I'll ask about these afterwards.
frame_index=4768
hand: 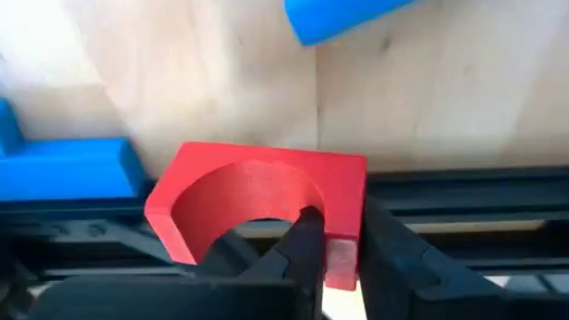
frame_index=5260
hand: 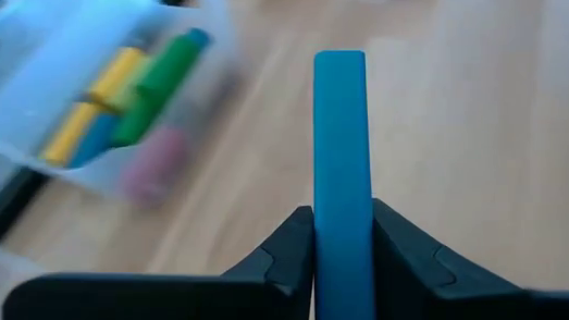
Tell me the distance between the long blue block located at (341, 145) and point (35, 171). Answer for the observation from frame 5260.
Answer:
342 mm.
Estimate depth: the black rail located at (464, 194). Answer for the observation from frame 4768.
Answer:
181 mm.
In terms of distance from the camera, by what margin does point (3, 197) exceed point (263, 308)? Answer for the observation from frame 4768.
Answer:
151 mm.
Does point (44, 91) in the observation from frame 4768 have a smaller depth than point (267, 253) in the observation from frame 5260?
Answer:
Nope.
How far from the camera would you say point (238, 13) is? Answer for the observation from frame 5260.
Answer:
402 mm.
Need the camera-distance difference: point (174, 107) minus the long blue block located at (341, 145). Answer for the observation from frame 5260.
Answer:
188 mm.
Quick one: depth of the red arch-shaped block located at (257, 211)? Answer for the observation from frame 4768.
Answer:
119 mm.
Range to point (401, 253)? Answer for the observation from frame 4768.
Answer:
70 mm.
